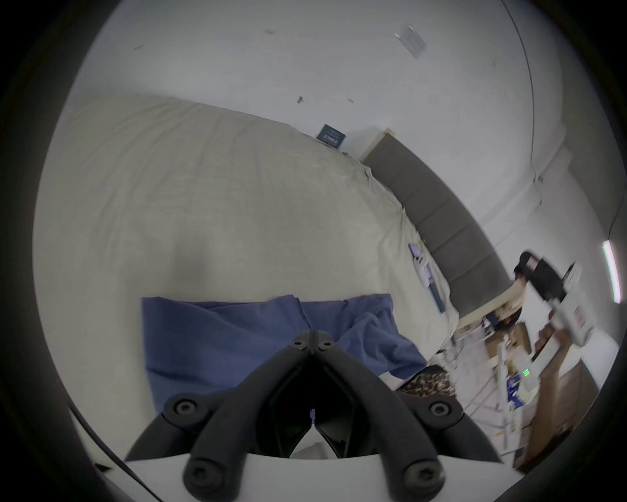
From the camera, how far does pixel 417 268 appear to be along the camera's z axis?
2.124ft

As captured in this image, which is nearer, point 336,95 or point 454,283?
point 454,283

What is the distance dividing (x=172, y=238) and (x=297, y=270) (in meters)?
0.219

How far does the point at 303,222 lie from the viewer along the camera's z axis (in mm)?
422

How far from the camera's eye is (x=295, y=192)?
0.479m

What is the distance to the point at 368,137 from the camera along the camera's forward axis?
1.119 metres

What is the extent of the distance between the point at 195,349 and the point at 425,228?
948 millimetres

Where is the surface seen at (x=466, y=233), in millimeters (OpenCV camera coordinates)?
(663, -81, 627)

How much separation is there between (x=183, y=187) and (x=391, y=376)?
54.1 cm

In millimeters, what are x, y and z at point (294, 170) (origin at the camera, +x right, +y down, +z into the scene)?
(-63, -261, 554)

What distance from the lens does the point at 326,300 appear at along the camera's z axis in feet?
1.091

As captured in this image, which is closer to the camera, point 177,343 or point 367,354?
point 177,343

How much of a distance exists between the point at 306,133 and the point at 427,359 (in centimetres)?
125.6

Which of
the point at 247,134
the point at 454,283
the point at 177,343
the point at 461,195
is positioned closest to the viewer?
the point at 177,343

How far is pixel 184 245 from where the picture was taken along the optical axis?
0.232 m

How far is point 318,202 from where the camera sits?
1.693 feet

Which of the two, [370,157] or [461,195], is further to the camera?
[461,195]

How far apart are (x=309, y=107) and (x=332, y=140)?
0.937 ft

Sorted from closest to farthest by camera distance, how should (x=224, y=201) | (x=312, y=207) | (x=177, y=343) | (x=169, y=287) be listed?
(x=177, y=343) → (x=169, y=287) → (x=224, y=201) → (x=312, y=207)

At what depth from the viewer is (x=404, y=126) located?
42.57 inches

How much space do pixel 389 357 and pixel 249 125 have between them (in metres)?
0.879

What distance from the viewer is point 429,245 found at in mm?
765

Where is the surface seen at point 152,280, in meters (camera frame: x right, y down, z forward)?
(-0.209, 0.038, 0.178)
